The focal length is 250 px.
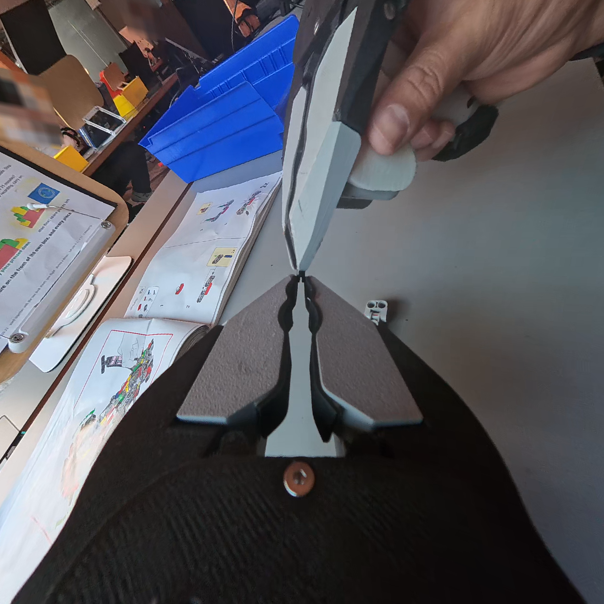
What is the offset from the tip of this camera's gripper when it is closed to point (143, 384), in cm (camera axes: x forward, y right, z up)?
(9.4, -15.4, -9.5)

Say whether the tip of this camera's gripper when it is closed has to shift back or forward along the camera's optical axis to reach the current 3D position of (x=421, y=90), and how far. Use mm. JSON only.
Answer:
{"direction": "back", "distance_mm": 44}

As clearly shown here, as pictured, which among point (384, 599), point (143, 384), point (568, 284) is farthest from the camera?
point (143, 384)

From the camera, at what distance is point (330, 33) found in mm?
118

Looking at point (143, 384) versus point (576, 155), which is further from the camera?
point (143, 384)

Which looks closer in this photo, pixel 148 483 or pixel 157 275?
pixel 148 483

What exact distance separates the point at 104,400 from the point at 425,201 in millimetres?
383

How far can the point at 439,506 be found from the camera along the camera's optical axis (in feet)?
0.15

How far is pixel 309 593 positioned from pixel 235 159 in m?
0.53

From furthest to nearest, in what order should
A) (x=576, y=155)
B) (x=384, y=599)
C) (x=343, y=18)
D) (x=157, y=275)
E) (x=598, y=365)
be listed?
(x=157, y=275) > (x=576, y=155) > (x=598, y=365) > (x=343, y=18) > (x=384, y=599)

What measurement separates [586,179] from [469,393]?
0.554 ft

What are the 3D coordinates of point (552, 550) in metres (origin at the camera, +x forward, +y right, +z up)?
(0.104, 0.102, -0.102)

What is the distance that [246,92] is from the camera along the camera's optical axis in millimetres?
343

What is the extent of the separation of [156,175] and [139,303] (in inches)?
117.88

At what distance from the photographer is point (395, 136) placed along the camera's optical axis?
0.11 m

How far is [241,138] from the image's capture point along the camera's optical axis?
0.41m

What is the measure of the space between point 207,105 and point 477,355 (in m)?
0.46

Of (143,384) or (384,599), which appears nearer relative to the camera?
(384,599)

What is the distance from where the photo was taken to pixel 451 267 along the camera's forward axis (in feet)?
0.61

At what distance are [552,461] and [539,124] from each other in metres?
0.26

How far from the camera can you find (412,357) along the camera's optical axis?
0.08 metres

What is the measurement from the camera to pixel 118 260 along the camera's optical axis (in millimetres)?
498

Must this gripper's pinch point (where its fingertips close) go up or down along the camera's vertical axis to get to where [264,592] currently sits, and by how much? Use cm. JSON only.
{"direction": "down", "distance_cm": 5.8}

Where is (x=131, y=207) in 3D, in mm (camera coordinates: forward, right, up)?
(1854, -1247, 694)

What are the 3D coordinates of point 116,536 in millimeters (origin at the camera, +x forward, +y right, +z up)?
(43, -31, -39)

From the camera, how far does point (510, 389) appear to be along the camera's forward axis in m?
0.14

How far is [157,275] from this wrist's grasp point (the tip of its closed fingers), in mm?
302
